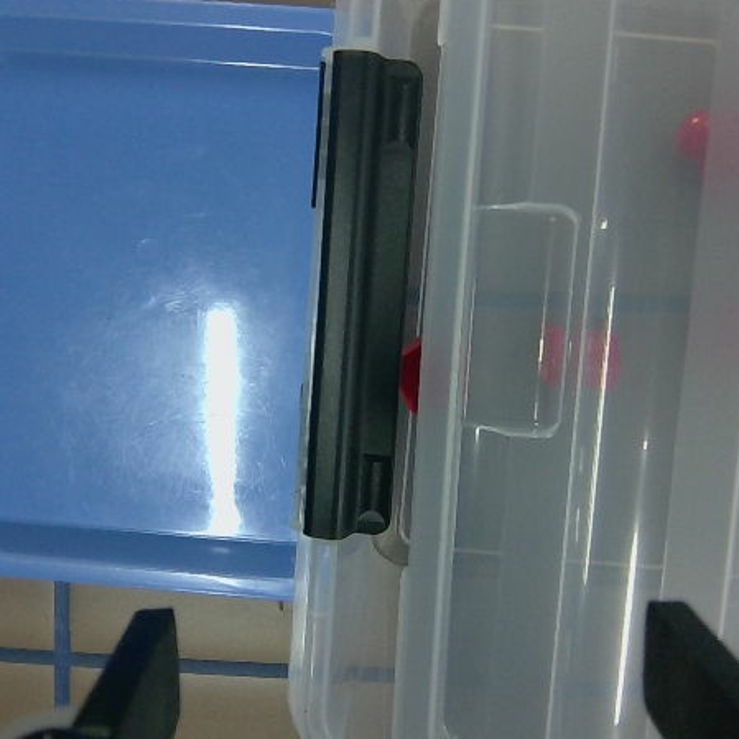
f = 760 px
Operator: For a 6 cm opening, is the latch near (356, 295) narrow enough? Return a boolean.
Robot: true
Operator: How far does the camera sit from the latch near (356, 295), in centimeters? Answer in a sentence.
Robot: The latch near (356, 295) has a depth from the camera of 27.5 cm.
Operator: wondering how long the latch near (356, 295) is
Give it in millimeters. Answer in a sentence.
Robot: In real life, the latch near (356, 295) is about 175 mm long.
